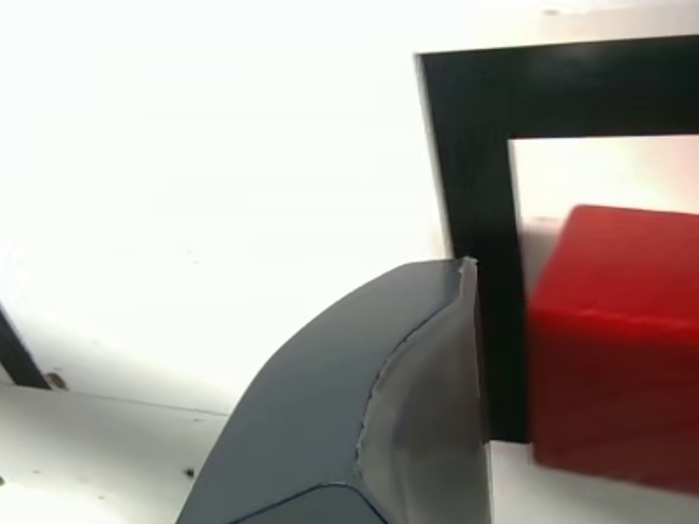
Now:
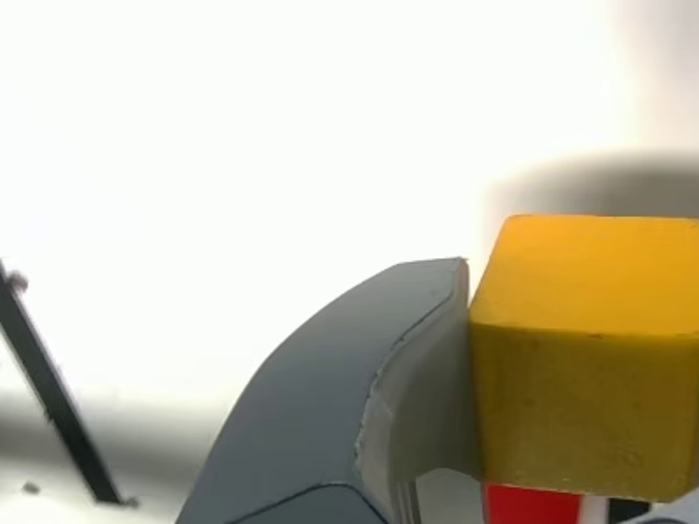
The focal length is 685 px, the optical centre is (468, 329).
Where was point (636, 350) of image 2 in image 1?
moved
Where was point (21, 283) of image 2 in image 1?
out of view
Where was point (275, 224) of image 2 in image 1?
out of view
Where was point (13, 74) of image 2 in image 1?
out of view
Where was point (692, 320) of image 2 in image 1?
moved
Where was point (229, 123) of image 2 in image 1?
out of view
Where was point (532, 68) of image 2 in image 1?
out of view
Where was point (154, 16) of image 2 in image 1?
out of view
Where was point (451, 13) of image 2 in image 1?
out of view
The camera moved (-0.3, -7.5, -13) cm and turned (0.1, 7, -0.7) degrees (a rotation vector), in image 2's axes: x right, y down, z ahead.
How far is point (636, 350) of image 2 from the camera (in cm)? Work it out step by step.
Match in image 1: it moved, so can't triangulate
Depth by eye ≈ 10.5 cm
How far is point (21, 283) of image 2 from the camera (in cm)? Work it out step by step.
Match in image 1: out of view, so can't triangulate
Depth by eye ≈ 28.4 cm
